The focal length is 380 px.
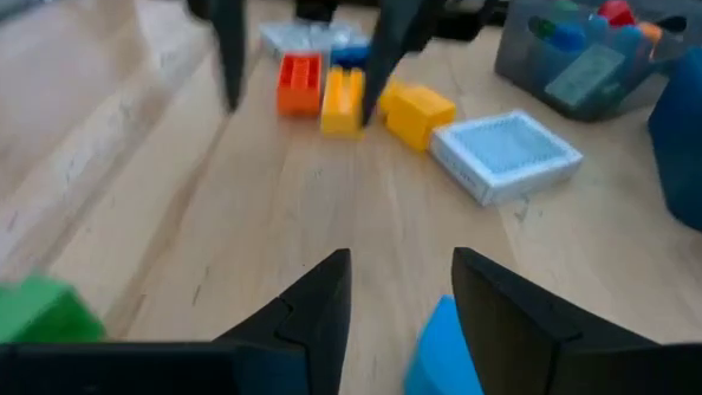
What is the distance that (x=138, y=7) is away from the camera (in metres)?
0.420

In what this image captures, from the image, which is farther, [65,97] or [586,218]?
[65,97]

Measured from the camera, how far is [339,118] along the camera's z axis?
27.5 centimetres

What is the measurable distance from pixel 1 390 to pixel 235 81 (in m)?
0.129

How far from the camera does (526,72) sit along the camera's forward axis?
14.40 inches

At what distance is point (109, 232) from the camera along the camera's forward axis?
0.199 meters

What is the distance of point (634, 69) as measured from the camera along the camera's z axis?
31.2 cm

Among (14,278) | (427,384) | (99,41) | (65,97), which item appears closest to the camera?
(427,384)

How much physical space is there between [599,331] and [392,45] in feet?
0.434

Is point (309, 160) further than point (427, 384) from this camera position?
Yes

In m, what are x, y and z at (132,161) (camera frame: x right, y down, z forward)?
(-0.135, -0.022, 0.241)

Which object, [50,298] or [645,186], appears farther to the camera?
[645,186]

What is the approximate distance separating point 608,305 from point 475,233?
7.7cm

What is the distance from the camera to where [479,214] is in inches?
9.41

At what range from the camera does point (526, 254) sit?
0.716ft

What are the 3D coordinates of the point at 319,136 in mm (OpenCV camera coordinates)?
(-23, -45, 282)

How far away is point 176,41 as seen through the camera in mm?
368

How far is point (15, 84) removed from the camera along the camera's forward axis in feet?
0.942

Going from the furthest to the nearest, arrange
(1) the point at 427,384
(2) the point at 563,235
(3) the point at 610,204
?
1. (3) the point at 610,204
2. (2) the point at 563,235
3. (1) the point at 427,384

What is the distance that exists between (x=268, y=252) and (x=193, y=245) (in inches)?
1.52

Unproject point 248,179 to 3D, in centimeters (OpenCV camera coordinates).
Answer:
(-6.3, -1.1, 24.0)

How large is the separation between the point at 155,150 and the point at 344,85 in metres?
0.142

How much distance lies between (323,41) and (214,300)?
26.9 centimetres
